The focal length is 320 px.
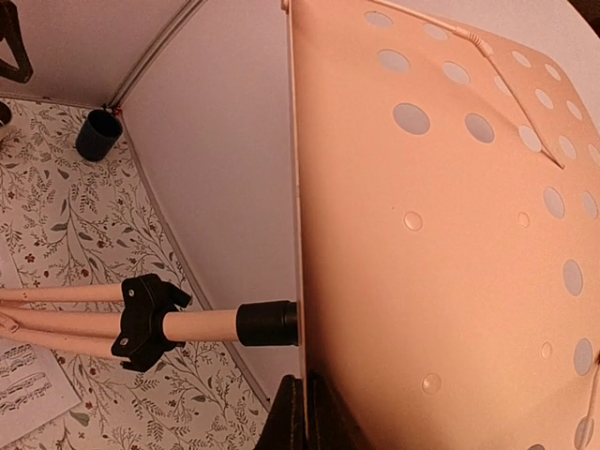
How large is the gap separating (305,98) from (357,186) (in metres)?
0.048

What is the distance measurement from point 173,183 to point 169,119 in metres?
0.159

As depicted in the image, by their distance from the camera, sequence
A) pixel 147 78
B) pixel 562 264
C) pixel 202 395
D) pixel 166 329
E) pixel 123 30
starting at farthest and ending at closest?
pixel 147 78 > pixel 123 30 > pixel 202 395 > pixel 166 329 > pixel 562 264

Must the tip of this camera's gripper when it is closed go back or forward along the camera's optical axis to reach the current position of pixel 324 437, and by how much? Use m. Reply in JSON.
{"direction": "back", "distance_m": 0.033}

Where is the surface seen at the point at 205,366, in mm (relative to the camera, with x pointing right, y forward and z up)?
(-188, 565, -280)

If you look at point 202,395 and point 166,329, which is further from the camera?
point 202,395

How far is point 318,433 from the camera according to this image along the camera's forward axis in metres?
0.062

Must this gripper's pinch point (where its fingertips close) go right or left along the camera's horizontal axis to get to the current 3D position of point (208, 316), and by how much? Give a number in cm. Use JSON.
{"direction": "left", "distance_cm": 5.2}

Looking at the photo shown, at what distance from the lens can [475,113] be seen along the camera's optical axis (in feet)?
0.502

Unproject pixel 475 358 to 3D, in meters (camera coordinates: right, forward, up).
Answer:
(0.069, 0.106, -0.054)

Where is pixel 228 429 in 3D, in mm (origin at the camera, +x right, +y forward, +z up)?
(-139, 508, -391)

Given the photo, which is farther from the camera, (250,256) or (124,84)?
(124,84)

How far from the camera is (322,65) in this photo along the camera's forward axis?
150mm

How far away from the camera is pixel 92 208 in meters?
0.547

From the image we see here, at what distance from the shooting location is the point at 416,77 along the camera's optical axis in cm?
15.6

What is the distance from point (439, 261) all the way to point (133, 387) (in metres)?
0.514

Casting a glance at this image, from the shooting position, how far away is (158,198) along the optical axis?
732 mm

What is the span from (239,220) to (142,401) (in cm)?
39.1

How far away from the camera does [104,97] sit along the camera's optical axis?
74.4cm

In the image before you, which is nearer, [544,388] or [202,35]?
[544,388]

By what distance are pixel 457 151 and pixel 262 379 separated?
2.172ft

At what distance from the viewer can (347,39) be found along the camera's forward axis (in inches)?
6.35

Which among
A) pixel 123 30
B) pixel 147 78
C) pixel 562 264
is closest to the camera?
pixel 562 264

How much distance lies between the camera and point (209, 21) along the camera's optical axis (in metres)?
0.638

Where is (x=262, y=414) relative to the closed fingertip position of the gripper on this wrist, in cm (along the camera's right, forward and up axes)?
(-8.4, 49.9, -35.5)

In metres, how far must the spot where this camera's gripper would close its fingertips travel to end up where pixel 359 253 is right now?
0.051

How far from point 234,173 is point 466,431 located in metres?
0.605
